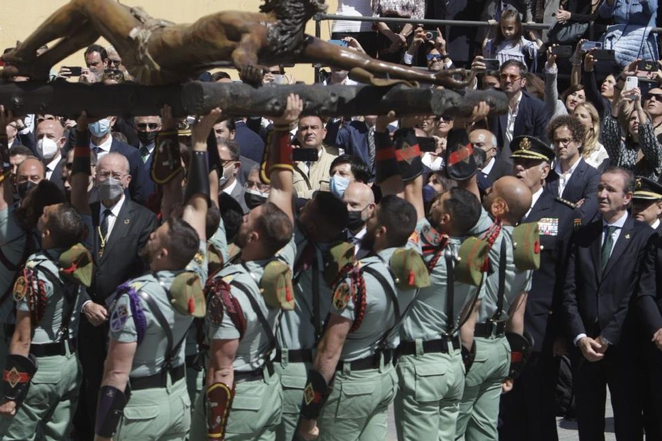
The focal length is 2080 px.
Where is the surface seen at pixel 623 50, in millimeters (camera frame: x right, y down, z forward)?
(2249, -1309, 16182)

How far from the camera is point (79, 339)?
40.6 ft

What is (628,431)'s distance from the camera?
37.5ft

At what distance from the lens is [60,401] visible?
994cm

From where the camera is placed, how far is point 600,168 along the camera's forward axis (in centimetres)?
1296

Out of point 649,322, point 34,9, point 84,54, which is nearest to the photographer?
point 649,322

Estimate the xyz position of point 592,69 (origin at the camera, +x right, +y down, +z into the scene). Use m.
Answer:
(1.95, -1.13, 15.68)

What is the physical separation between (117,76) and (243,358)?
19.3ft

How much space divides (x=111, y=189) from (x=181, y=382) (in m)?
2.57

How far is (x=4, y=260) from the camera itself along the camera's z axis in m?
10.2

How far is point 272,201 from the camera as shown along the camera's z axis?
931cm

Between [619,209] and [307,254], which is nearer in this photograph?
[307,254]

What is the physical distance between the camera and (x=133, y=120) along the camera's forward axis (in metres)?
15.2

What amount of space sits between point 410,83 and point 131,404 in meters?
1.93

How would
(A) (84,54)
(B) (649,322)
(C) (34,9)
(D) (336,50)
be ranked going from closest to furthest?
(D) (336,50) < (B) (649,322) < (A) (84,54) < (C) (34,9)

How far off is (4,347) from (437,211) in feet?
7.26

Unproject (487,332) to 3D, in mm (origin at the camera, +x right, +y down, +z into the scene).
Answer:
(772, 554, 10404)

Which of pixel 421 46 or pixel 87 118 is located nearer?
pixel 87 118

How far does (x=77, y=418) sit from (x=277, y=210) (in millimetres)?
4061

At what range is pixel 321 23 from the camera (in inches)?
797

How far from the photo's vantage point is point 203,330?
30.6ft

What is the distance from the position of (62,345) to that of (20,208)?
803 mm

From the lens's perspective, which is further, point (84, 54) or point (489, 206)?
point (84, 54)
